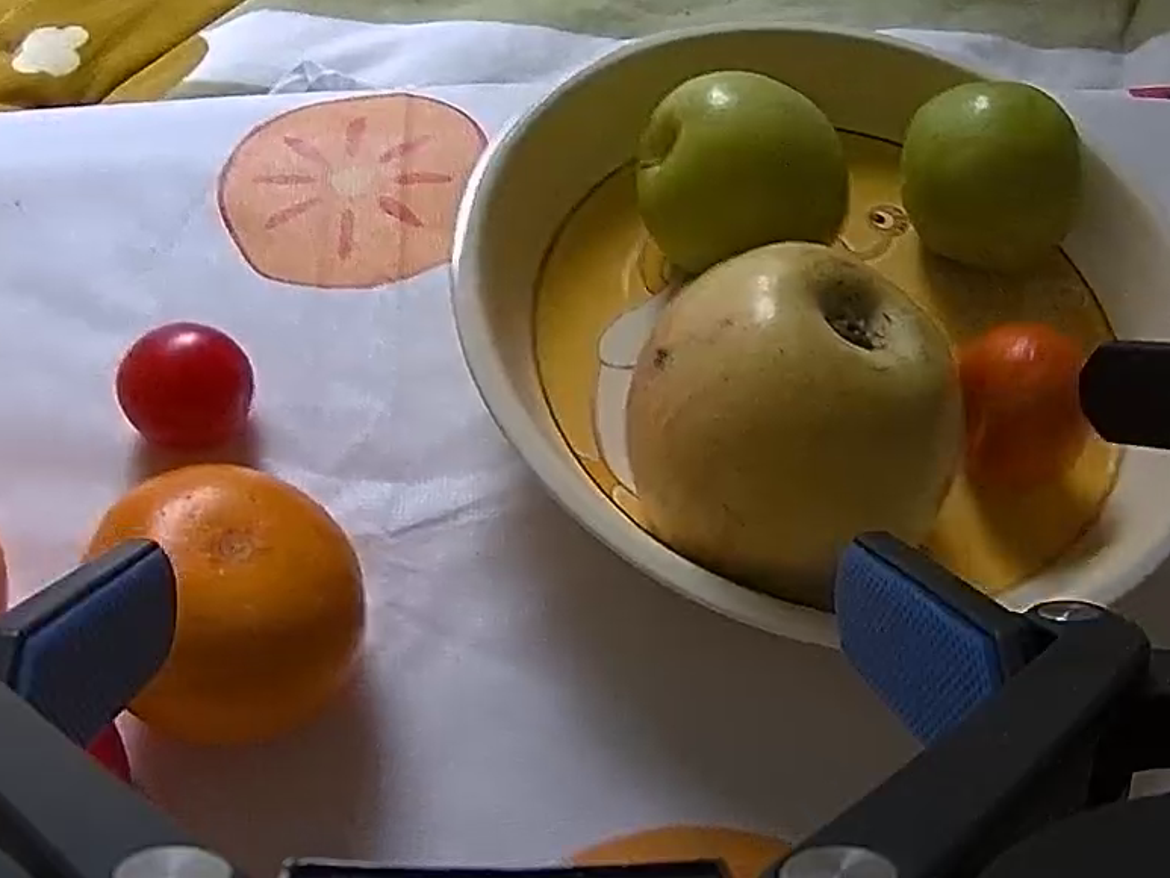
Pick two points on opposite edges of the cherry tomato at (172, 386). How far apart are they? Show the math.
Real size ≈ 3.4 cm
Endpoints: (115, 386), (253, 386)
Apparent size = 253 − 115 = 138 px
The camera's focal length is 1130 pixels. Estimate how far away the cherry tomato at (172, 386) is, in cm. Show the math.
Depth = focal length × real size / apparent size = 1130 × 3.4 / 138 = 27.8 cm
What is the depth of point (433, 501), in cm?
26.3
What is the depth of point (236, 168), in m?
0.34
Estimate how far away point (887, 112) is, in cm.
33.3
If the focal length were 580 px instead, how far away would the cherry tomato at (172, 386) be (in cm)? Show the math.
Depth = focal length × real size / apparent size = 580 × 3.4 / 138 = 14.3 cm
